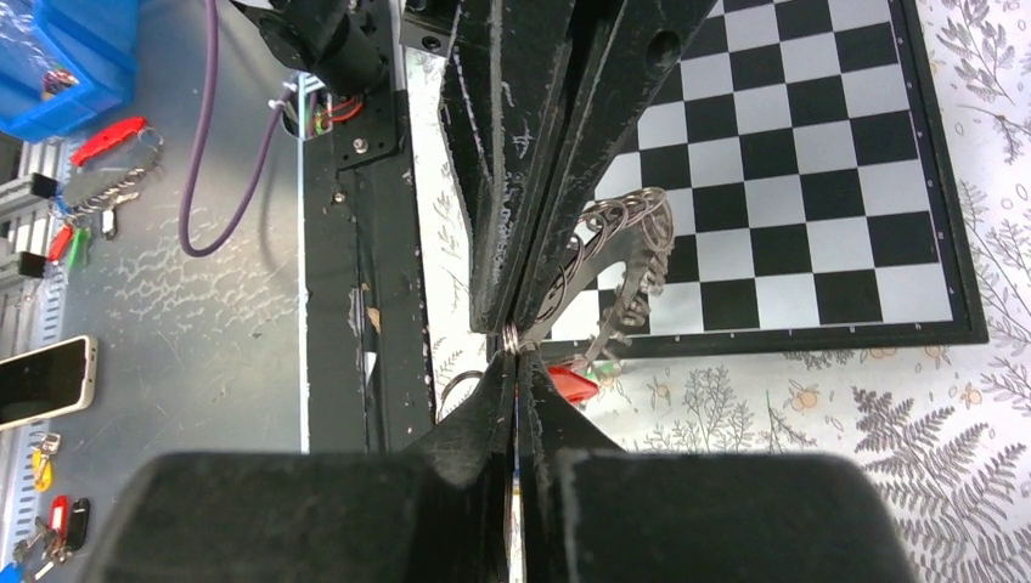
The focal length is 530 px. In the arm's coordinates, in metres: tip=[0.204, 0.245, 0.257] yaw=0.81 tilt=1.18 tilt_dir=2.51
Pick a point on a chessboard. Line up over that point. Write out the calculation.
Chessboard: pixel (786, 140)
Spot straight below the gripper: (632, 413)
Gap right in the image ≈ 0.123 m
Gap up in the image ≈ 0.183 m
Image right, in the arm's axes = (cos(yaw), sin(yaw)) = (cos(0.81), sin(0.81)) = (0.689, 0.724)
Image up, in the arm's axes = (-sin(yaw), cos(yaw)) = (-0.724, 0.689)
Move = gap right × image right + gap up × image up = 0.123 × (0.689, 0.724) + 0.183 × (-0.724, 0.689) = (-0.048, 0.215) m
Target = tip + move = (0.204, 0.245) + (-0.048, 0.215) = (0.156, 0.460) m
Length of the move = √((-0.048)² + 0.215²) = 0.220 m
Lined up before moving (within 0.02 m)? 0.220 ≥ 0.02, so no
